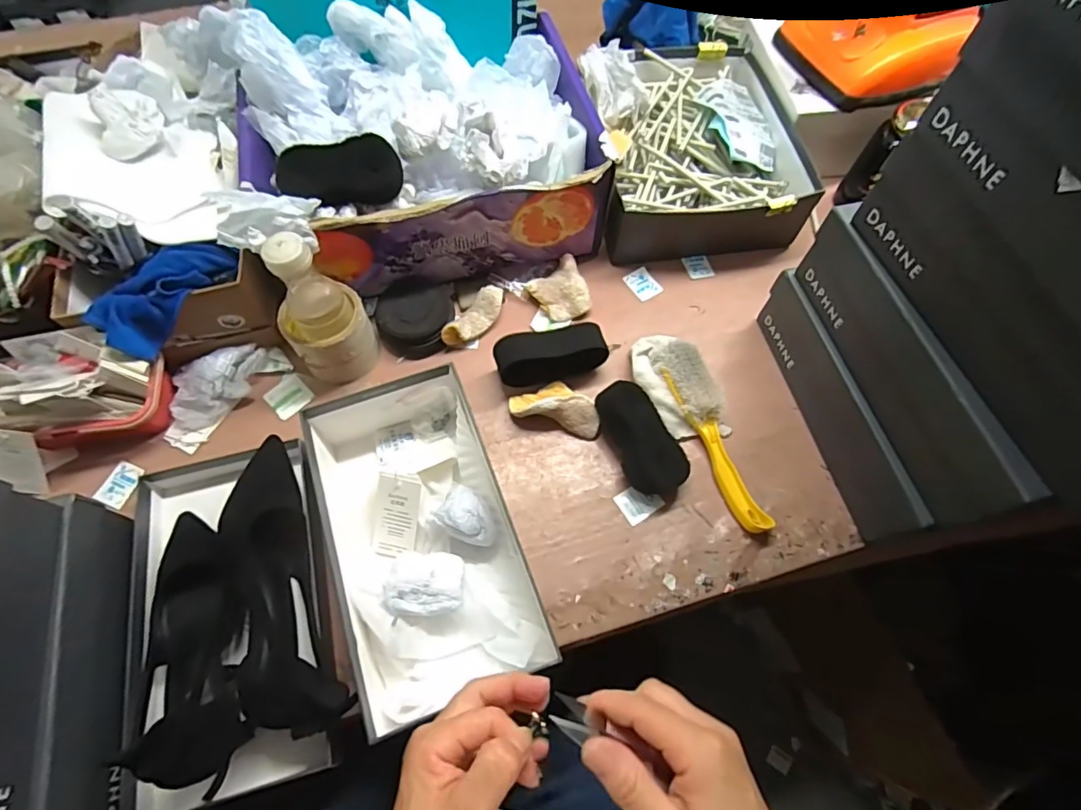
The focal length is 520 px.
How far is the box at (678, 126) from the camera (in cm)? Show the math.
Opposite edges: (695, 46), (695, 256)
True span across the line of sight ≈ 28.9 cm
Span in pixels = 256 - 46 = 210 px
Depth = focal length * true span / span in pixels = 520 * 28.9 / 210 = 71.6 cm
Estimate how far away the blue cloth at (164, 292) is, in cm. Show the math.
Opposite edges: (113, 348), (217, 244)
True span across the line of sight ≈ 15.5 cm
Span in pixels = sqrt((217 - 113)^2 + (348 - 244)^2) = 147 px
Depth = focal length * true span / span in pixels = 520 * 15.5 / 147 = 54.8 cm
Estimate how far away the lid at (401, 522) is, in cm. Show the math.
Opposite edges: (326, 402), (432, 716)
True span across the line of sight ≈ 32.0 cm
Span in pixels = sqrt((432 - 326)^2 + (716 - 402)^2) = 331 px
Depth = focal length * true span / span in pixels = 520 * 32.0 / 331 = 50.3 cm
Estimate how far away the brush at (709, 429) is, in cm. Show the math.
Opposite edges: (666, 343), (768, 532)
True span across the line of sight ≈ 23.6 cm
Span in pixels = sqrt((768 - 666)^2 + (532 - 343)^2) = 215 px
Depth = focal length * true span / span in pixels = 520 * 23.6 / 215 = 57.1 cm
